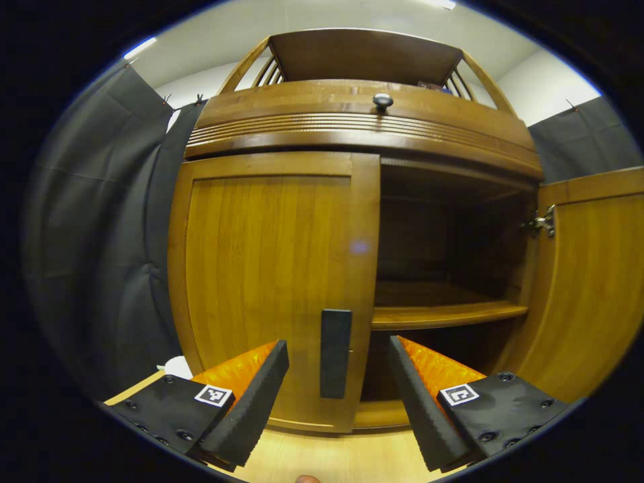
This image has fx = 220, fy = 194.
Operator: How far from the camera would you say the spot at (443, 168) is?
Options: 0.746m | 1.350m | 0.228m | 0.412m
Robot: 0.228m
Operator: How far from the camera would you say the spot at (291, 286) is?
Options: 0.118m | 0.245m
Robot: 0.245m
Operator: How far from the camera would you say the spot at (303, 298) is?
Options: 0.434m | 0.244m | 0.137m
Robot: 0.244m
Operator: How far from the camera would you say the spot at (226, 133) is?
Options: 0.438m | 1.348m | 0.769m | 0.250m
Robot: 0.250m
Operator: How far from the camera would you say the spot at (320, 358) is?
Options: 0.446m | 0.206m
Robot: 0.206m
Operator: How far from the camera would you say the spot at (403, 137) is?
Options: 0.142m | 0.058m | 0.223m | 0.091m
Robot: 0.223m
